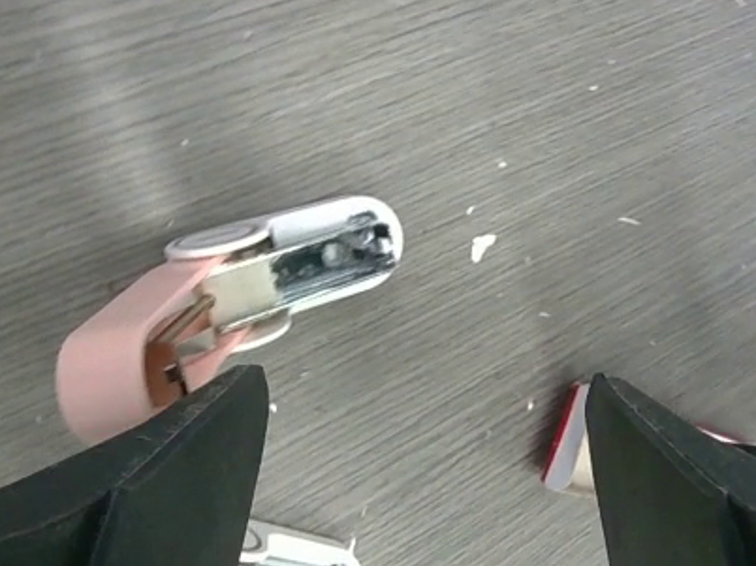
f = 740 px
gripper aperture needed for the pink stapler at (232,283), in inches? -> 1.3 in
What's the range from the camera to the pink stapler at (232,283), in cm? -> 18.1 cm
